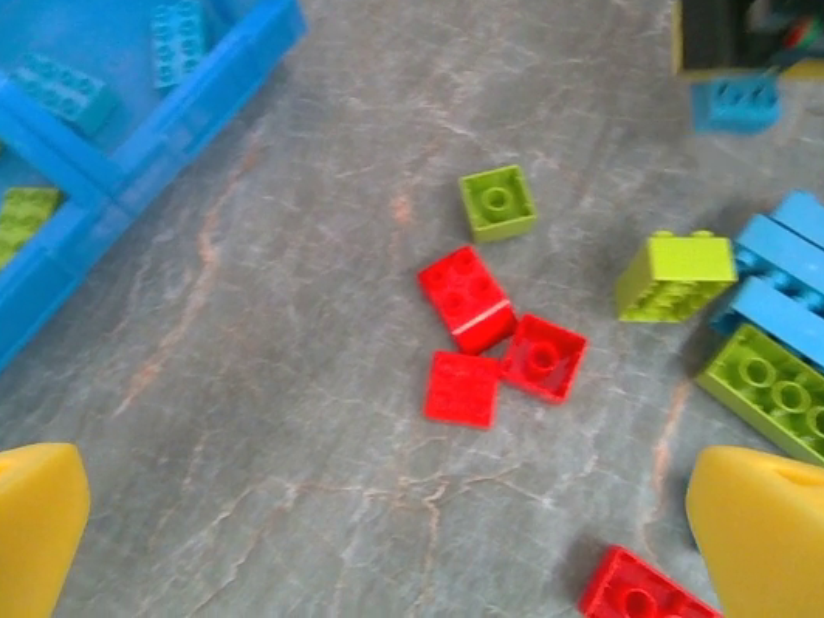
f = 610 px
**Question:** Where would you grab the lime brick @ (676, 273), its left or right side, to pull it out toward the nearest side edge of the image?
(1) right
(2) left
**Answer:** 1

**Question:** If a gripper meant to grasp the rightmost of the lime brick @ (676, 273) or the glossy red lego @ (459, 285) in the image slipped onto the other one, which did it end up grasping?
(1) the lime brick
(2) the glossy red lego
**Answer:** 2

